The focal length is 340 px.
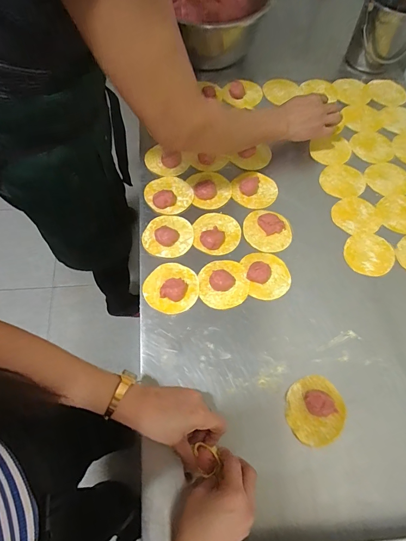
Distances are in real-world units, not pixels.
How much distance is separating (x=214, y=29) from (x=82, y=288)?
3.320 feet

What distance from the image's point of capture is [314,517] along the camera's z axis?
0.417 m

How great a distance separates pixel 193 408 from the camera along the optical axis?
1.290ft

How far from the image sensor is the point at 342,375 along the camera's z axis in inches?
18.96

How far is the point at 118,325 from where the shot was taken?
1.312 metres

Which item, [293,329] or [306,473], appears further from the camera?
[293,329]

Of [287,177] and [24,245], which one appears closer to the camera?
[287,177]

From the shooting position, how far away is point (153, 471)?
424 millimetres

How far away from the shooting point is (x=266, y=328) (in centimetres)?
50.9

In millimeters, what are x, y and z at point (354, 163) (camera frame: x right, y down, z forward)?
(294, -207, 652)

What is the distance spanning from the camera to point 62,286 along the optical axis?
4.401 ft

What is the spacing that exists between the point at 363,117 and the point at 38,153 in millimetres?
641

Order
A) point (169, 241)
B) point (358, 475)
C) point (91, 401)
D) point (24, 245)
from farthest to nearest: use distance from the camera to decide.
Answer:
point (24, 245) > point (169, 241) > point (358, 475) > point (91, 401)

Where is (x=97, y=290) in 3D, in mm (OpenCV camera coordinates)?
(-420, 79, 1336)

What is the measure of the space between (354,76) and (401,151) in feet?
0.836

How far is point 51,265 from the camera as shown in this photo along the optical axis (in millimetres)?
1341

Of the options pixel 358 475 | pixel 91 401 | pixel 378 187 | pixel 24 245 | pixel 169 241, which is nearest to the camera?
pixel 91 401

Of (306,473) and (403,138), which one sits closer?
(306,473)

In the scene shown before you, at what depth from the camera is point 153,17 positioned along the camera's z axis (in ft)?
1.129

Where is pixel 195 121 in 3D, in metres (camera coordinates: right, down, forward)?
(-0.010, -0.199, 0.450)

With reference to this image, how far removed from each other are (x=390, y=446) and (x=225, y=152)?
1.569ft

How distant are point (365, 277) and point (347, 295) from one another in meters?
0.049

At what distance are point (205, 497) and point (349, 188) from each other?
0.552m
